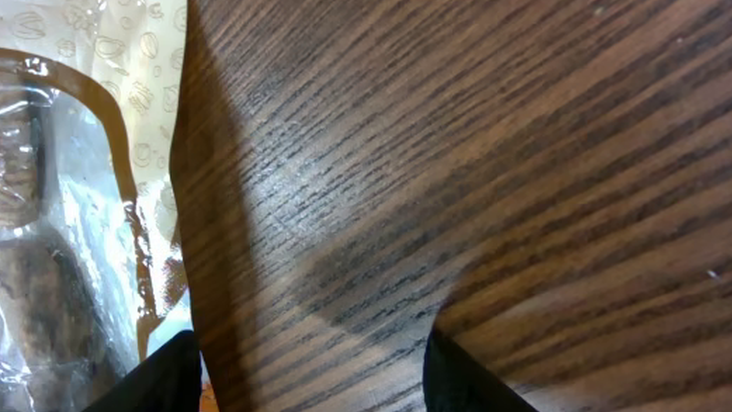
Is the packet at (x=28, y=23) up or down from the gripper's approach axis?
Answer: up
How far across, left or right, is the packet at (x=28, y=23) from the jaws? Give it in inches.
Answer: left by 2.5 in
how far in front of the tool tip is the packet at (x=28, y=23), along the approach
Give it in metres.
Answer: 0.033 m
